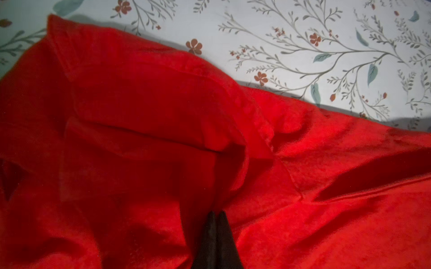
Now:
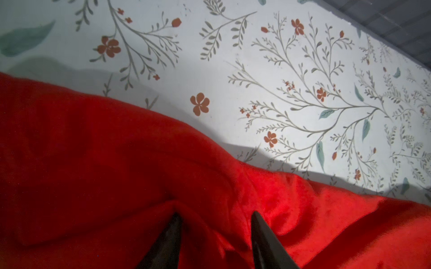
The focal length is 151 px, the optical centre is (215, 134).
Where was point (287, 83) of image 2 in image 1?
[276, 29]
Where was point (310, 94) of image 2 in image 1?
[302, 39]
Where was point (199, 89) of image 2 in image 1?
[193, 36]
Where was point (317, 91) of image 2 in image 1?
[310, 36]
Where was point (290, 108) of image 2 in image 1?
[281, 52]
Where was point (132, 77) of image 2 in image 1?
[140, 28]
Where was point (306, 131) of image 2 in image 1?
[298, 73]
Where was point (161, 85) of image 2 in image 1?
[162, 33]
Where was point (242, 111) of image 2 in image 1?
[232, 53]
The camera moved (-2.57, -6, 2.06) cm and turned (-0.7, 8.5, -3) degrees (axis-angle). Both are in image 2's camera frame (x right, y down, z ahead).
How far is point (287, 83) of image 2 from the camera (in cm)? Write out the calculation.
In image 1: (276, 29)
Lens distortion: small, but non-square pixels can throw off triangulation
Depth by eye ~ 15.7 cm
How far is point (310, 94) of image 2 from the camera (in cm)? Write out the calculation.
In image 1: (302, 39)
Lens distortion: small, but non-square pixels can throw off triangulation
Depth by eye ~ 16.9 cm
